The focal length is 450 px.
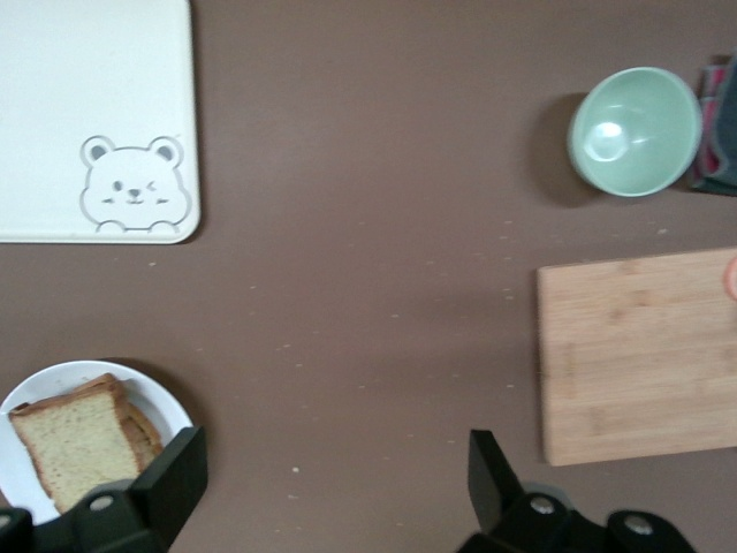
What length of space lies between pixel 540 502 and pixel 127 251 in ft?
1.64

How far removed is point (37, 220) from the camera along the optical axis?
47.9cm

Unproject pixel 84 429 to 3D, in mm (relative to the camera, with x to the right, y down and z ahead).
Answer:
(-298, 157, 459)

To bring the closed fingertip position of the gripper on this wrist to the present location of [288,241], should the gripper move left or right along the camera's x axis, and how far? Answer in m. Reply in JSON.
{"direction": "left", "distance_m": 0.080}

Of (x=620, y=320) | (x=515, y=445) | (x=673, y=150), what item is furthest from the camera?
(x=515, y=445)

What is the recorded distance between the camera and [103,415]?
458 mm

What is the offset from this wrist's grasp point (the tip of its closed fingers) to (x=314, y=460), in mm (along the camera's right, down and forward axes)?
(-57, 157, 367)

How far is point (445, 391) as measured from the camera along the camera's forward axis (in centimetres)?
52.0

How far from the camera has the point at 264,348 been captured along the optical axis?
0.51 meters

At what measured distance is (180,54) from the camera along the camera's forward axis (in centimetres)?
45.2

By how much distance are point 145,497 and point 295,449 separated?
0.44m

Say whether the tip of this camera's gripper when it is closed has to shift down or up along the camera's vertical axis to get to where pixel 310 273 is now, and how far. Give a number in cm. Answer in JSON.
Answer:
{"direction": "up", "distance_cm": 6.5}

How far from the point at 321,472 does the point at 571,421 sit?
11.83 inches

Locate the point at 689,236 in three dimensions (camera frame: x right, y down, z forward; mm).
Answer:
(358, -47, 497)

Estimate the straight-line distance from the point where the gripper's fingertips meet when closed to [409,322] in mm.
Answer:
347

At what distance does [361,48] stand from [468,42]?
112 mm

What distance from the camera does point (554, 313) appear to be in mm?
496

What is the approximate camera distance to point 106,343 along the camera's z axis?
505 mm

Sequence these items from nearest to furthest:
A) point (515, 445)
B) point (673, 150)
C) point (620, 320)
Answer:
point (673, 150)
point (620, 320)
point (515, 445)

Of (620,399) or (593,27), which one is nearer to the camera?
(593,27)

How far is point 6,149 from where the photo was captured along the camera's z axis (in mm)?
467

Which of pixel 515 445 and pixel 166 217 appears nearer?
pixel 166 217

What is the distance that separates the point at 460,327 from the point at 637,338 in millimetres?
201

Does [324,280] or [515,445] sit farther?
[515,445]

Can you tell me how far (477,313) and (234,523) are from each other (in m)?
0.39

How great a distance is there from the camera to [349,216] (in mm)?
487

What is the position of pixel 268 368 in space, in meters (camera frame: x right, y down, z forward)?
(-0.118, 0.103, 0.512)
